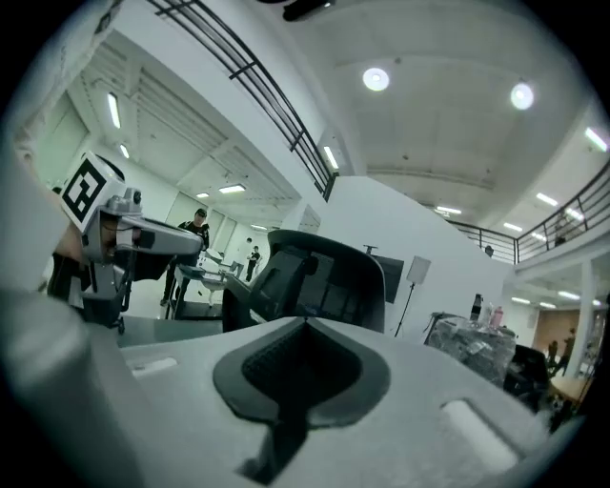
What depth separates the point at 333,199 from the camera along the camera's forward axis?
331.9 centimetres

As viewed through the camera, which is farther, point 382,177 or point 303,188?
point 382,177

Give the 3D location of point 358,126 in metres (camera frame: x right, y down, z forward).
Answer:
(1.784, -4.021, 3.992)

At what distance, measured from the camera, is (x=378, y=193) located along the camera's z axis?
2826 mm

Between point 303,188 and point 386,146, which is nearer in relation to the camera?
point 303,188

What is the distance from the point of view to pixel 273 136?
176.0 centimetres

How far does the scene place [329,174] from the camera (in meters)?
3.521

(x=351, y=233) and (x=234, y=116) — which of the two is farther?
(x=351, y=233)

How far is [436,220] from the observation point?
2137mm

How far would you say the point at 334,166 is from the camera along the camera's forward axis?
549.0 centimetres

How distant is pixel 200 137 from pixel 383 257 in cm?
371.2

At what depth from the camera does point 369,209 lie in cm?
281.9

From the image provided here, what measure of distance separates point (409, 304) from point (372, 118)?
17.266 feet

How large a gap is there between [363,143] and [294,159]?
408.2 centimetres

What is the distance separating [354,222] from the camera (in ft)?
9.464

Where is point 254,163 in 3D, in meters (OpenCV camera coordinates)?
(-0.948, -1.451, 2.345)

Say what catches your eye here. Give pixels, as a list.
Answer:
- chair (318, 277)

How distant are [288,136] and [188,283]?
267.9 centimetres
